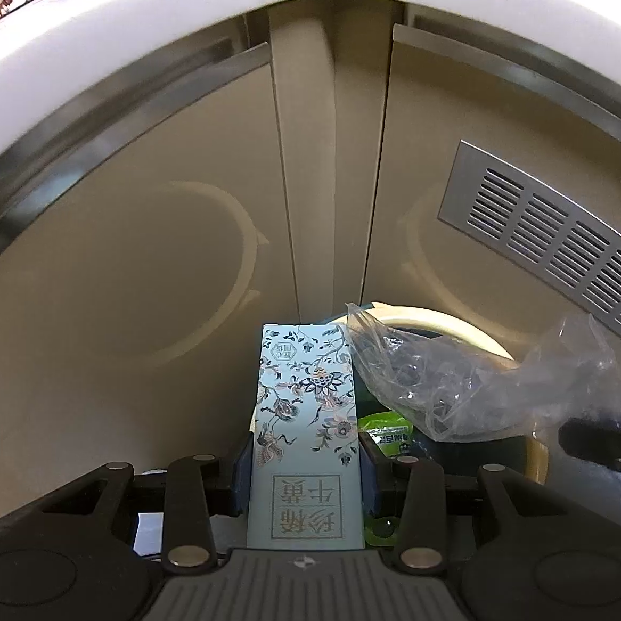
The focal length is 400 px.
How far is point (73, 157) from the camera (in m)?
0.14
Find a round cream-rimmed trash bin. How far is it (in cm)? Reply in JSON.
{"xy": [450, 323], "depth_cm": 38.7}
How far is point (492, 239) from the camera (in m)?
0.29
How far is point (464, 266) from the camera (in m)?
0.34
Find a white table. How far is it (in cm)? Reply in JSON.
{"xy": [24, 81], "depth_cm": 8.9}
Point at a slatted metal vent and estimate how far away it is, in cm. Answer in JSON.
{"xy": [567, 251], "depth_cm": 24.5}
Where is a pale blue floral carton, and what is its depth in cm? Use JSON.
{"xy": [306, 416], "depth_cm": 14.6}
